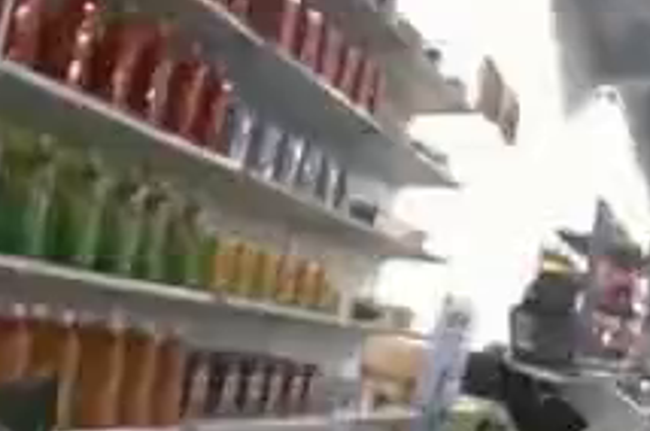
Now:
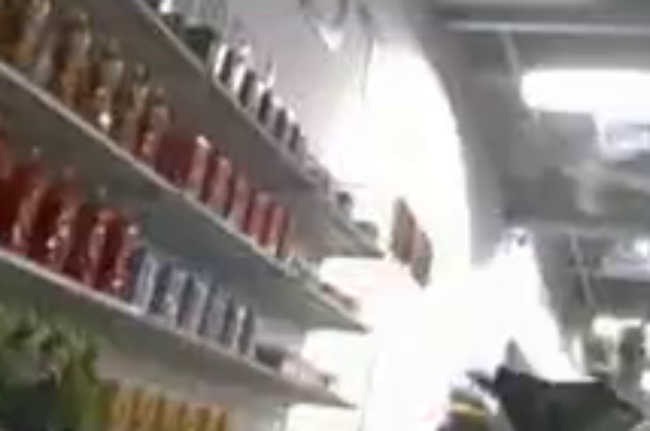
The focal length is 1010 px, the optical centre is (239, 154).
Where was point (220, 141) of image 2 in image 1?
out of view
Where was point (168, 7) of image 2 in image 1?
out of view
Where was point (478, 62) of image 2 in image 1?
out of view
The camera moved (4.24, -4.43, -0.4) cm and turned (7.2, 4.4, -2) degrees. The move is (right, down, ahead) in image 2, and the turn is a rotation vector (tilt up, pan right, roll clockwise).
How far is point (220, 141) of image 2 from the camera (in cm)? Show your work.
In image 1: out of view, so can't triangulate
Estimated depth ≈ 299.5 cm
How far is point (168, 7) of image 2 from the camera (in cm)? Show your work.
In image 1: out of view, so can't triangulate
Estimated depth ≈ 244.0 cm
